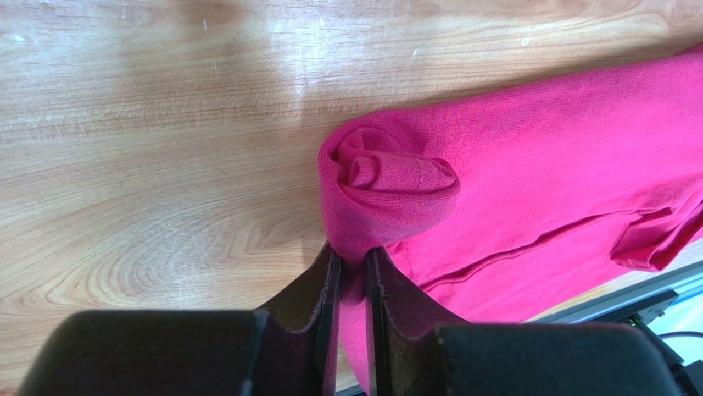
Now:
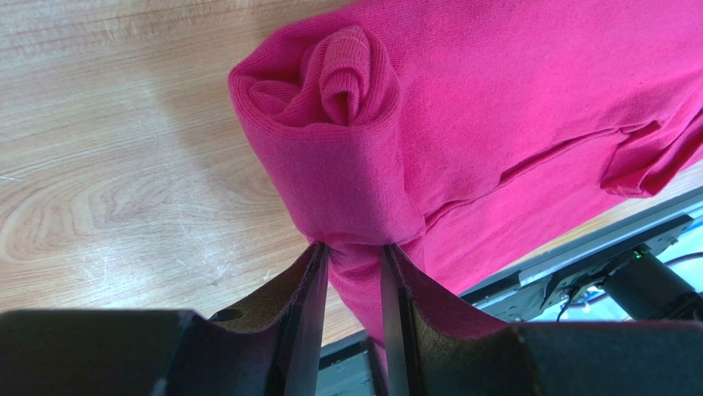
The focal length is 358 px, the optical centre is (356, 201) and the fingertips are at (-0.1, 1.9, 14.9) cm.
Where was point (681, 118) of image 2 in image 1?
[686, 207]
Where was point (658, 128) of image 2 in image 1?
[670, 213]
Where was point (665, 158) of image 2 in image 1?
[670, 239]
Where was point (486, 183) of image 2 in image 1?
[527, 242]
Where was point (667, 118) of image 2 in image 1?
[678, 206]
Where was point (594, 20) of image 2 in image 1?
[646, 128]
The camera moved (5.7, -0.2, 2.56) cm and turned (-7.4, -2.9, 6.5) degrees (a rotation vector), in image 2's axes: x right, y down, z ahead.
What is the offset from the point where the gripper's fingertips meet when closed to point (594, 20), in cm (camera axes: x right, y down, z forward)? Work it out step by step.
Same point in image 1: (646, 128)
Lens distortion: small
Without the rotation = (646, 128) rotated by (7.4, 2.9, -6.5) degrees = (677, 37)
Shift in x = 677 − 594 = 83 px
Pixels from centre = 677 − 356 = 321 px
Depth = (focal length × move right − pixels from centre × move ahead) ÷ shift = (358 × 5.7 − 321 × 2.56) ÷ 83 = (2040.6 − 821.76) ÷ 83 = 1218.84 ÷ 83 = 14.7 cm
Right of the camera = (x − centre x) × depth ÷ focal length = (594 − 356) × 14.7 ÷ 358 = 9.8 cm
Down from the camera = (y − centre y) × depth ÷ focal length = (20 − 201) × 14.7 ÷ 358 = -7.4 cm
Offset = (right, down, depth) − fingertips = (9.8, -7.4, 14.7) − (-0.1, 1.9, 14.9) = (9.9, -9.3, -0.2) cm
Between the fingers? no
